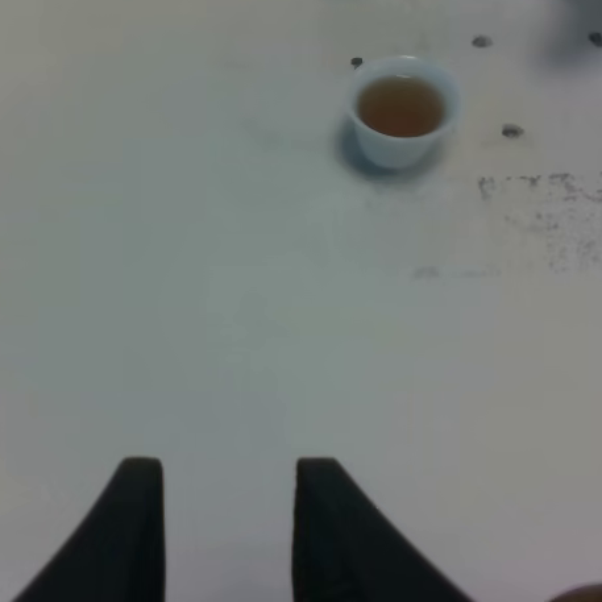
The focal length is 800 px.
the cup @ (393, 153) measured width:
0.053 m.
